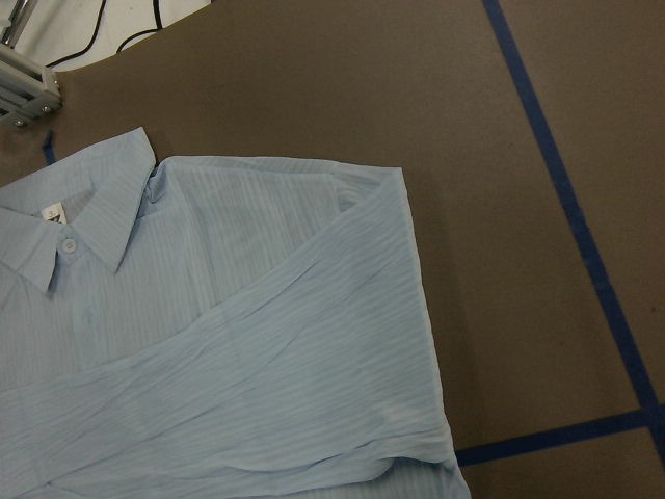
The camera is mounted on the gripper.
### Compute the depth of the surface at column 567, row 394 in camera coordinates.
The surface at column 567, row 394 sits about 29.2 cm away.

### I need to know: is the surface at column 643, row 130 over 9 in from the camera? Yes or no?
Yes.

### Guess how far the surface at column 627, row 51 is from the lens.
31.3 cm, roughly.

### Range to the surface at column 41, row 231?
It's about 43.9 cm away.

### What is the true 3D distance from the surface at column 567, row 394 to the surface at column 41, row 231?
Best guess: 44.8 cm.

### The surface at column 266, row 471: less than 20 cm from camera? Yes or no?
No.

